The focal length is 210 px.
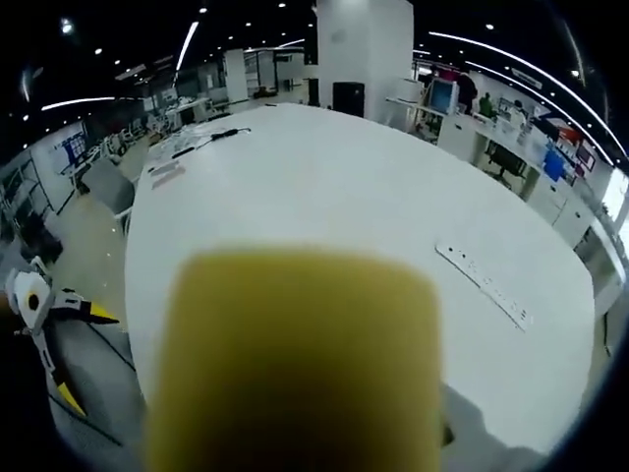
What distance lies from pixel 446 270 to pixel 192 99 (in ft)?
20.341

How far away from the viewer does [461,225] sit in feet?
1.284

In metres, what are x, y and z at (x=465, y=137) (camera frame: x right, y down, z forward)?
(1.523, -1.031, 1.431)

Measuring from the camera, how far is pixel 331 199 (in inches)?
18.07

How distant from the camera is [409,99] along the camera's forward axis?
1776 mm

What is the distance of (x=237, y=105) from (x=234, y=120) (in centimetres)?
484.0

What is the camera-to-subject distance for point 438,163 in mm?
616

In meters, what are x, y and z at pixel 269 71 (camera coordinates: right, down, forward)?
(-1.254, -5.085, 4.546)

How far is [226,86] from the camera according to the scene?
4177mm

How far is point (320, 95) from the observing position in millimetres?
2642

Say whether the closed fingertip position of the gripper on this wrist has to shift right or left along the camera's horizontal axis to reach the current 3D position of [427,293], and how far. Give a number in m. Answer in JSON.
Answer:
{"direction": "right", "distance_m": 0.173}

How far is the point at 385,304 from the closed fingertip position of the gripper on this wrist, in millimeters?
187

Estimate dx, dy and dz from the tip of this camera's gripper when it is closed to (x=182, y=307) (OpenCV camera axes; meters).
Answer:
(-0.220, 0.051, 0.146)

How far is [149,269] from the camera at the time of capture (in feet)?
1.085

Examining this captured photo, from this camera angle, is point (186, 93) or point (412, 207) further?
point (186, 93)

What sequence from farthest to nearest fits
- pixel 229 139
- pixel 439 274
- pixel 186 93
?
pixel 186 93
pixel 229 139
pixel 439 274

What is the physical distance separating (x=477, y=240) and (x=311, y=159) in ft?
1.689

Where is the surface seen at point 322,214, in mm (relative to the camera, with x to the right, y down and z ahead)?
(23, -54, 423)

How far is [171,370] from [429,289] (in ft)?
1.374

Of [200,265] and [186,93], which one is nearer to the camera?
[200,265]

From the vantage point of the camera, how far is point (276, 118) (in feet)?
3.423

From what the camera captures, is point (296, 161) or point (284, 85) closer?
point (296, 161)

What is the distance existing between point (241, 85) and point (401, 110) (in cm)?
465.7

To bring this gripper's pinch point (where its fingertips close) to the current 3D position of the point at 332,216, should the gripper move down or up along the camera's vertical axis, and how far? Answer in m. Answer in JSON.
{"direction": "up", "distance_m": 0.105}

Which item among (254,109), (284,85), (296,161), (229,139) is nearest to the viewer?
(296,161)

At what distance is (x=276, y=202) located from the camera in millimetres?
458

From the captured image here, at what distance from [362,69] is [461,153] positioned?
158.3 cm
